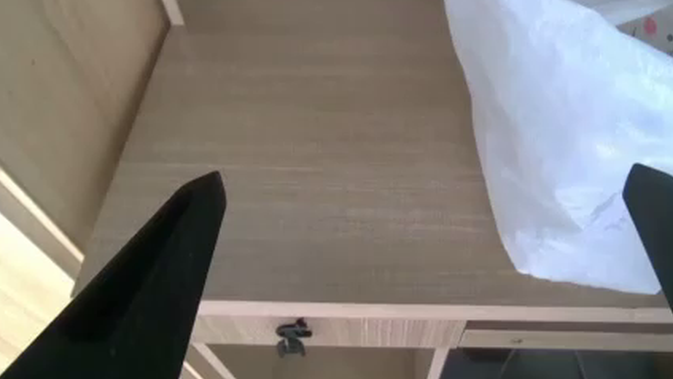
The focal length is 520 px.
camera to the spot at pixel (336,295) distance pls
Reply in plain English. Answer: Relative to the camera, the spot at pixel (336,295) sits at a depth of 0.402 m.
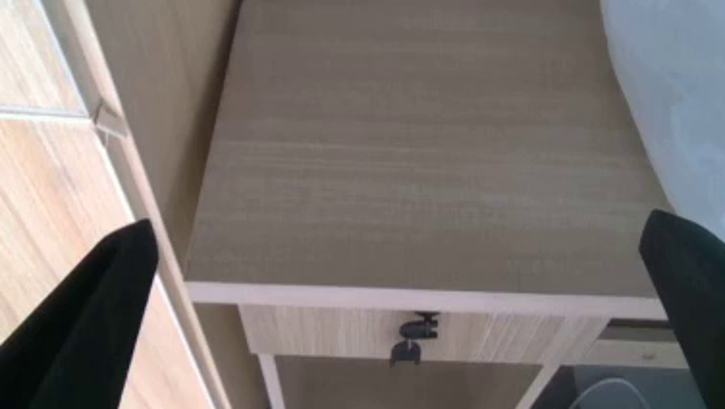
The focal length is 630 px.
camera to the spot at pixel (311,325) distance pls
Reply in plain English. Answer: Relative to the camera, the spot at pixel (311,325) sits at a depth of 0.499 m.
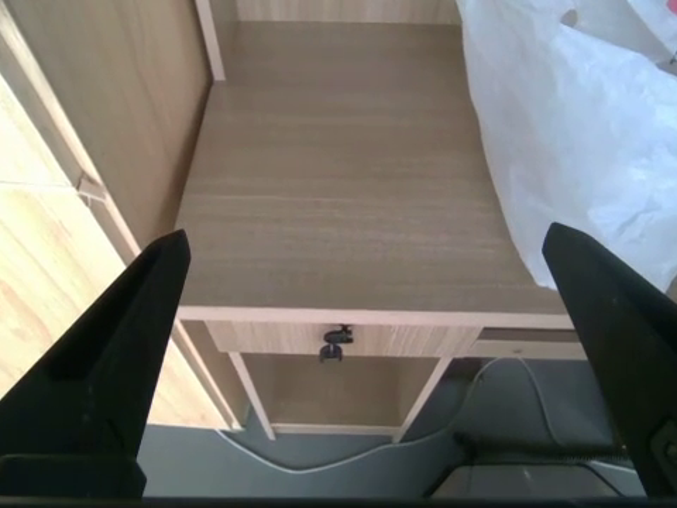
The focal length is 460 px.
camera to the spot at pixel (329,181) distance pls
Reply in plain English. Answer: Relative to the camera, the spot at pixel (329,181) sits at a depth of 0.506 m.
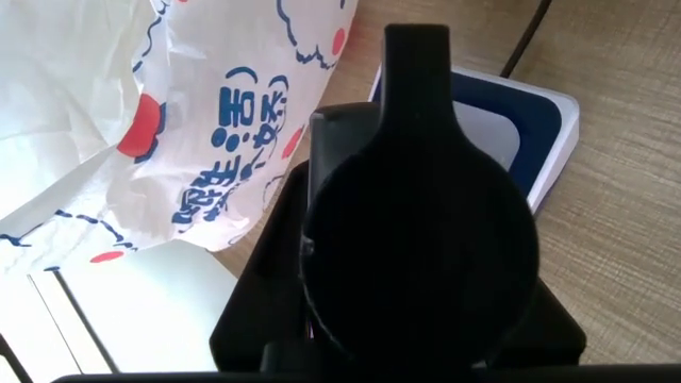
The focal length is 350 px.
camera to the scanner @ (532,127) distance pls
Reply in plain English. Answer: Relative to the camera, the scanner @ (532,127) sits at a depth of 0.145 m.
